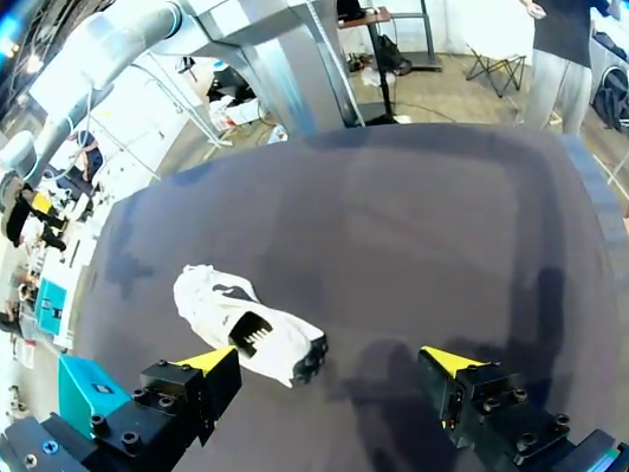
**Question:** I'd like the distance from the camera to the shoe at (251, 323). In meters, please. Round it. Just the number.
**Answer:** 0.3

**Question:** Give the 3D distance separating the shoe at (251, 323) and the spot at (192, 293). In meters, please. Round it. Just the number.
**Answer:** 0.1

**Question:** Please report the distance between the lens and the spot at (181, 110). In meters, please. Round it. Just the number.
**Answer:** 2.9

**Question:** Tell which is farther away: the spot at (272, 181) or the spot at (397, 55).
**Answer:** spot at (397, 55)

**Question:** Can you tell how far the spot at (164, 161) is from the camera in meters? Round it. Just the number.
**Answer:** 2.6

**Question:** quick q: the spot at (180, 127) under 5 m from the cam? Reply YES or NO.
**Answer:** YES

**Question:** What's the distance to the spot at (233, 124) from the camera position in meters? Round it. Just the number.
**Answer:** 2.3

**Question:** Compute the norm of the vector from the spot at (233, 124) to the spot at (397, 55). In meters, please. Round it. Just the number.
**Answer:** 1.8

